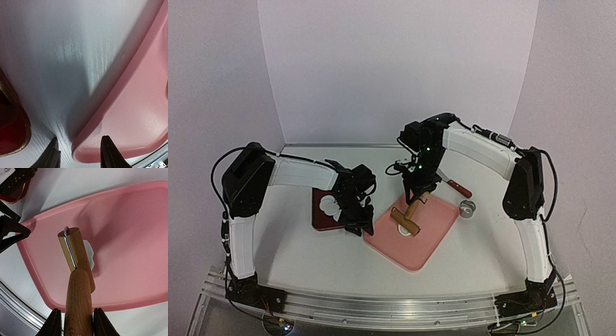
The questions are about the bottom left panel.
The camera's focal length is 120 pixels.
Operator: Checking: how far is the pink board @ (138, 238) from my camera right now? (in cm)
Robot: 17.9 cm.
Operator: What depth does the camera see the wooden roller @ (74, 255) at? (in cm)
Robot: 14.7 cm.
Operator: Please estimate how far the wooden roller @ (74, 255) lies from the pink board @ (138, 238). (in cm)
Robot: 10.6 cm.
Operator: How long would a straight line from the surface at (134, 269) to the surface at (118, 221) be? (in cm)
Robot: 8.7 cm.
Operator: Could you estimate how far the surface at (110, 313) is from the camera? (in cm)
Robot: 24.8 cm.
Operator: Which one's further back, the surface at (9, 266) or the surface at (118, 221)?
Robot: The surface at (9, 266).
Operator: Work out how far the surface at (12, 303) is from the surface at (78, 279). (in cm)
Robot: 31.3 cm.
Operator: Estimate depth: the surface at (78, 279). (in cm)
Robot: 12.5 cm.
